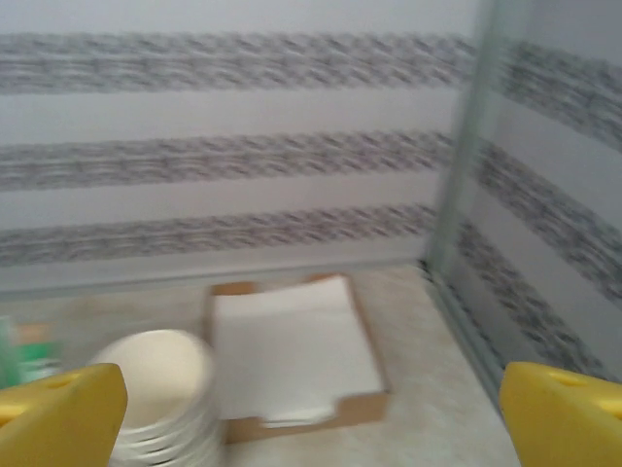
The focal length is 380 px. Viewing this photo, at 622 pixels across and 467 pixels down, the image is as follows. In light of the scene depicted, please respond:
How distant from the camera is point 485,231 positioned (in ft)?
1.934

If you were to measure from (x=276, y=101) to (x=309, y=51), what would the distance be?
0.261 feet

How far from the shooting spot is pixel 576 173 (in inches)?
16.18

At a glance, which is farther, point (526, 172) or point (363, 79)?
point (363, 79)

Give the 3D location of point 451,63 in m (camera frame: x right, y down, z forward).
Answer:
(0.200, -0.248, 0.541)

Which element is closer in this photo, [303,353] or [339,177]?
[303,353]

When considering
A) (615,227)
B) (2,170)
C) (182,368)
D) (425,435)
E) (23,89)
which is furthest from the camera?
(2,170)

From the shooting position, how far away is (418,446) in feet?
1.407

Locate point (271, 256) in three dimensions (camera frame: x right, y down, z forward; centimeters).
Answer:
(-7.1, 3.3, 68.5)

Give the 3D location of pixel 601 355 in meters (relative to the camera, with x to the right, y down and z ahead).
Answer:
(0.305, 0.124, 0.398)

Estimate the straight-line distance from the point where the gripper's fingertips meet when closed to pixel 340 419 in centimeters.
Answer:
38.3

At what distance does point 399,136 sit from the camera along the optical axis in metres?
0.595

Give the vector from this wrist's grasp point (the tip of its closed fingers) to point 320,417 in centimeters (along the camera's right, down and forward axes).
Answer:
(0.9, 16.3, 32.5)

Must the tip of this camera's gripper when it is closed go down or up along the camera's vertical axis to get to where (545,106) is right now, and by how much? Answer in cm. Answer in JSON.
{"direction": "up", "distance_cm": 19.0}

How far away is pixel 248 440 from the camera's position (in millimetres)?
427

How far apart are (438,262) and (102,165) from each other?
0.587 m

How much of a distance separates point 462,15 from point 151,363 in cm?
55.5

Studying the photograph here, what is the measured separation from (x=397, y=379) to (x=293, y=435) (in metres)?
0.152

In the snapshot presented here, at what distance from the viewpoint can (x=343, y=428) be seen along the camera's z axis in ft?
1.459

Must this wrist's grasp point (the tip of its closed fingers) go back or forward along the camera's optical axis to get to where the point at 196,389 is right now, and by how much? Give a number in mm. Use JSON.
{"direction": "forward", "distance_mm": 176}

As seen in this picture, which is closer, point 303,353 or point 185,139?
point 303,353

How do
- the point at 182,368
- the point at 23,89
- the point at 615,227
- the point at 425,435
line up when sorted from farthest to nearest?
the point at 23,89
the point at 425,435
the point at 615,227
the point at 182,368

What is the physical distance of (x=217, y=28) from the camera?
47.6 centimetres

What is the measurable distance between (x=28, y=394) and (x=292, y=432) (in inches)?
16.05

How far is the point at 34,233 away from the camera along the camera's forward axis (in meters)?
0.587

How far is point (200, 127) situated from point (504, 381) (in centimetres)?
52.9

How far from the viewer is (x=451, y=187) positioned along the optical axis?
642mm
